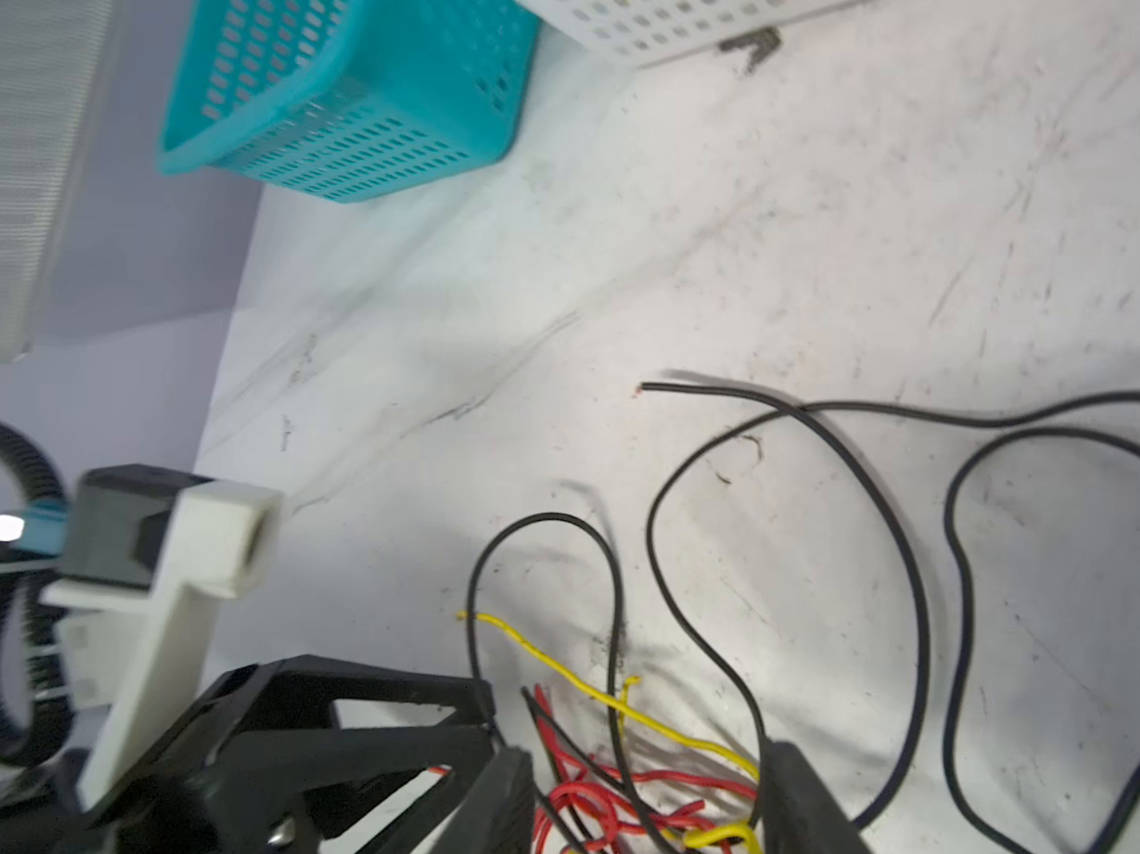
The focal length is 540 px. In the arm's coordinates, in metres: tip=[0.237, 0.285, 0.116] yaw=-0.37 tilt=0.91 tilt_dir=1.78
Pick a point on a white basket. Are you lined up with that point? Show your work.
White basket: at (636, 31)
Going straight down, the gripper lands at: (811, 697)
Offset right in the image ≈ -0.040 m
Offset up in the image ≈ 0.248 m
Image right, in the arm's axes = (cos(yaw), sin(yaw)) = (cos(-0.37), sin(-0.37)) = (0.932, -0.362)
Image up, in the arm's axes = (-sin(yaw), cos(yaw)) = (0.362, 0.932)
Move = offset right × image right + offset up × image up = -0.040 × (0.932, -0.362) + 0.248 × (0.362, 0.932) = (0.052, 0.246) m
Goal = tip + move = (0.237, 0.285) + (0.052, 0.246) = (0.289, 0.531) m
Distance to move = √(0.052² + 0.246²) = 0.251 m
Lined up (within 0.02 m)? 0.251 ≥ 0.02, so no
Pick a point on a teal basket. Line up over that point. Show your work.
Teal basket: at (348, 101)
Going straight down, the gripper lands at: (811, 697)
Offset right in the image ≈ -0.166 m
Offset up in the image ≈ 0.241 m
Image right, in the arm's axes = (cos(yaw), sin(yaw)) = (cos(-0.37), sin(-0.37)) = (0.932, -0.362)
Image up, in the arm's axes = (-sin(yaw), cos(yaw)) = (0.362, 0.932)
Move = offset right × image right + offset up × image up = -0.166 × (0.932, -0.362) + 0.241 × (0.362, 0.932) = (-0.067, 0.285) m
Goal = tip + move = (0.237, 0.285) + (-0.067, 0.285) = (0.170, 0.570) m
Distance to move = √((-0.067)² + 0.285²) = 0.293 m
Already lined up (within 0.02 m)? 0.293 ≥ 0.02, so no
